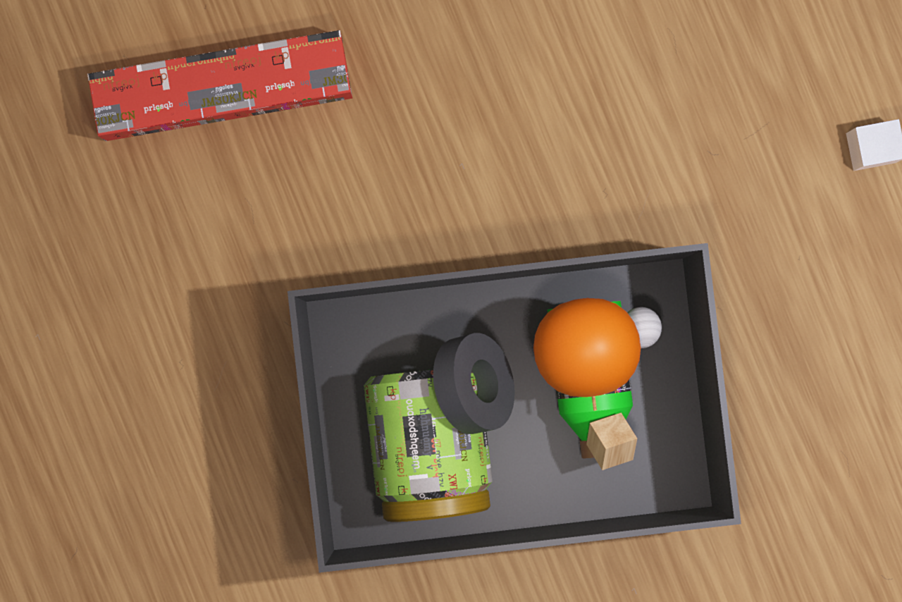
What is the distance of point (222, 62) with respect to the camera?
1477mm

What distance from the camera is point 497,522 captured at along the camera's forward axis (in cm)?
150.0

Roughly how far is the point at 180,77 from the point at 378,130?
15.6cm

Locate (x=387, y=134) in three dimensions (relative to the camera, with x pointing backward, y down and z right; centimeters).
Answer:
(-151.3, -12.8, -4.9)

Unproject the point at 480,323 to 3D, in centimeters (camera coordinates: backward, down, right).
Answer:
(-150.5, 1.7, 2.3)

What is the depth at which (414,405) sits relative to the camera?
141.7cm

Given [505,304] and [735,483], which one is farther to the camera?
[505,304]

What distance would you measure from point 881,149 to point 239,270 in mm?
497

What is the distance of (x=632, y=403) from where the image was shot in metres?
1.47

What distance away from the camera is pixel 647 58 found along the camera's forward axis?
4.970ft

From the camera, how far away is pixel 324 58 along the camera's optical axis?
147.8 centimetres

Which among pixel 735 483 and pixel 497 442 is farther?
pixel 497 442

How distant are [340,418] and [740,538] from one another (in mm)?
320

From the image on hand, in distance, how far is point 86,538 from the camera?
1502 millimetres

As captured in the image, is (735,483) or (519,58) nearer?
(735,483)

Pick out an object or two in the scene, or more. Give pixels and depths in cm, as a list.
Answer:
- jar (423, 452): 141.5 cm
- box (220, 86): 147.7 cm

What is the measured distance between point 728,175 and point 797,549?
0.29m

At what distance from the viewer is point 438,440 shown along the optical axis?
4.646 ft
